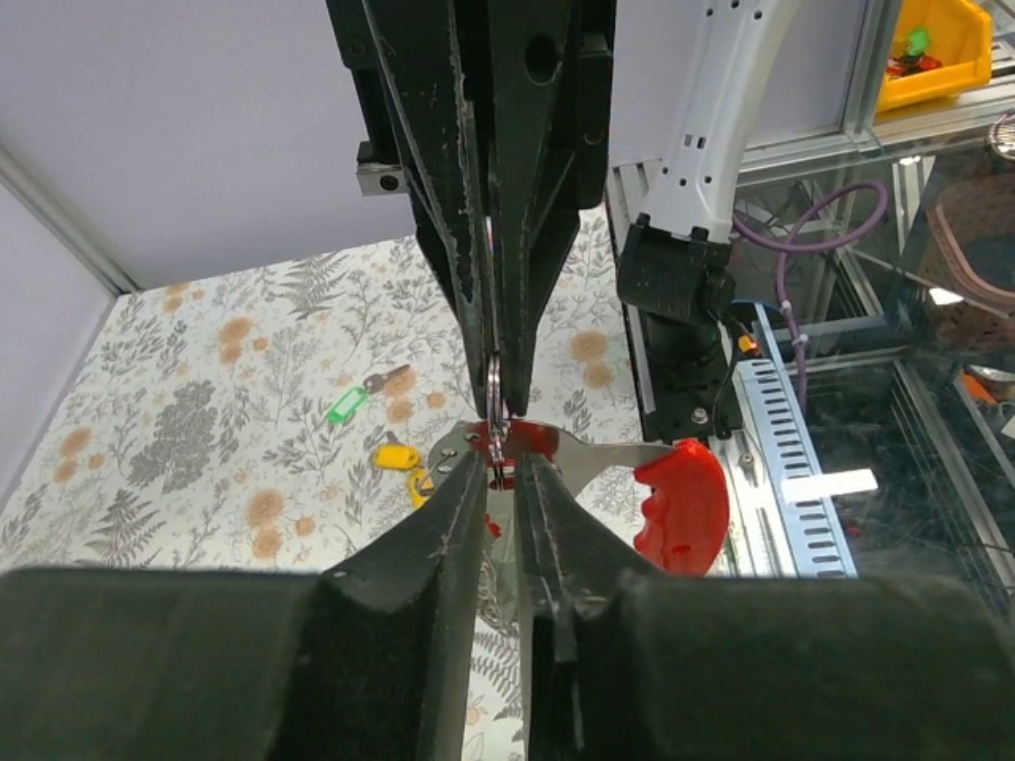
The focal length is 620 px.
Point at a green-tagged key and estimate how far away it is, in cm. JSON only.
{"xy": [346, 405], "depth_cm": 65.2}
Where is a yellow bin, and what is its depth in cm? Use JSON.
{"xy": [957, 24], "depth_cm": 71.4}
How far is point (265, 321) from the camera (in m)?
0.771
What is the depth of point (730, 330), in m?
0.593
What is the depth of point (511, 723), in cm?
43.3
